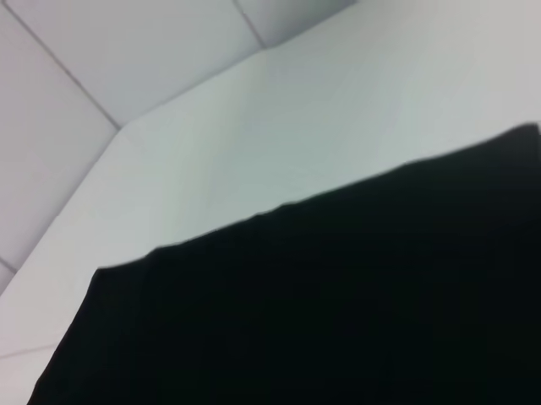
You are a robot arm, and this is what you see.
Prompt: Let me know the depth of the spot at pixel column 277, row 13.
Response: It's about 883 mm away.

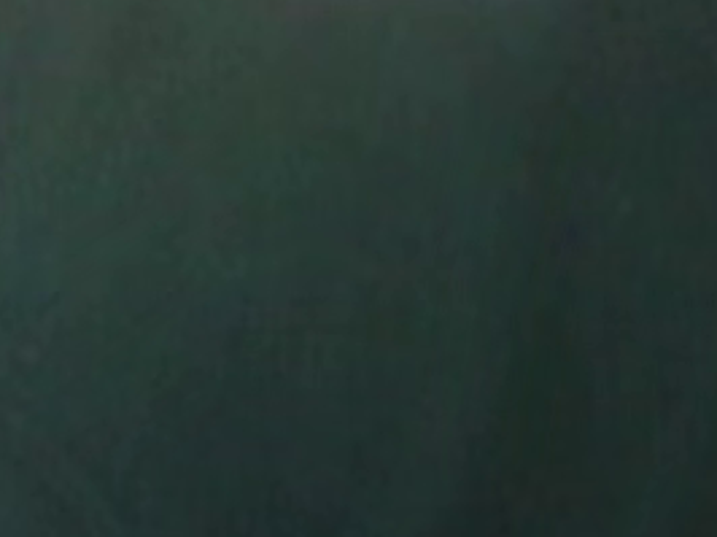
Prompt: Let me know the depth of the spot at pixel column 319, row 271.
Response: It's about 273 mm away.

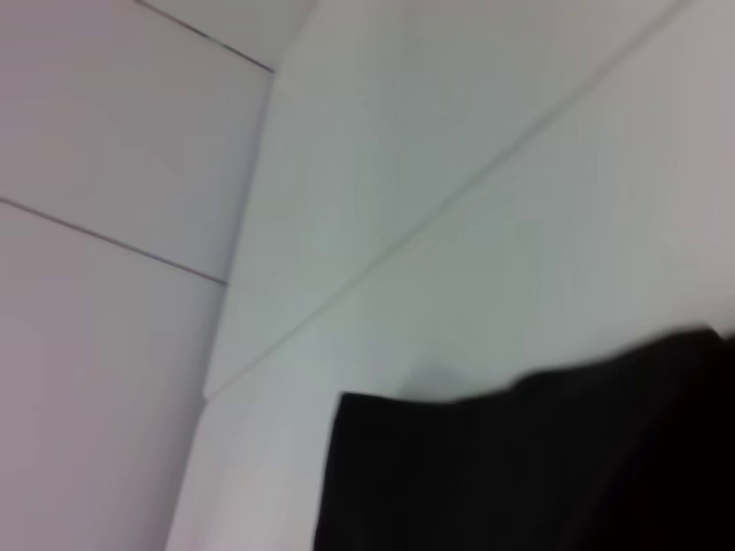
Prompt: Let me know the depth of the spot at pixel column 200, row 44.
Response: It's about 1087 mm away.

